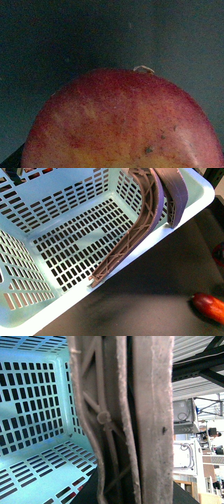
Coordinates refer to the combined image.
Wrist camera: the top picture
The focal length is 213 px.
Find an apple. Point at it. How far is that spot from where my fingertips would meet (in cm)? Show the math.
Where the fingertips would meet: at (116, 147), depth ~ 10.0 cm
Apple: at (123, 150), depth ~ 5.8 cm
Ahead = object depth - fingertip depth = 5.8 - 10.0 = -4.2 cm
Right of the fingertips ~ -0.1 cm
Down from the fingertips ~ -0.8 cm
Straight-line distance = sqrt(ahead**2 + right**2 + down**2) = sqrt((-4.2)**2 + (-0.1)**2 + (-0.8)**2) = 4.3 cm
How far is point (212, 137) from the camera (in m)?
0.07
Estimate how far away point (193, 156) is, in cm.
6.0
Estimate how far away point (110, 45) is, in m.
0.19
